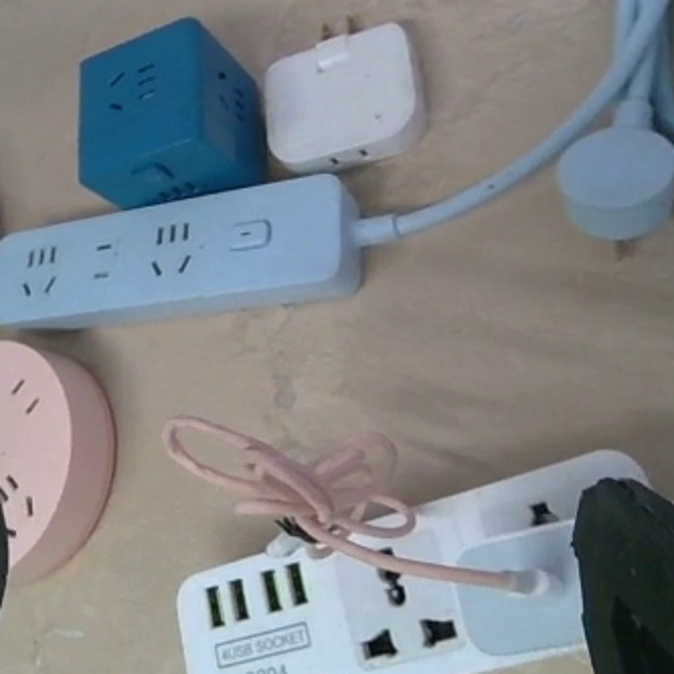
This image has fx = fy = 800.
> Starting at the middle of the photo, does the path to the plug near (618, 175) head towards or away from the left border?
away from
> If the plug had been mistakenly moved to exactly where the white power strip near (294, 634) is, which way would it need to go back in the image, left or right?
right
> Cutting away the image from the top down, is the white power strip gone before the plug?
no
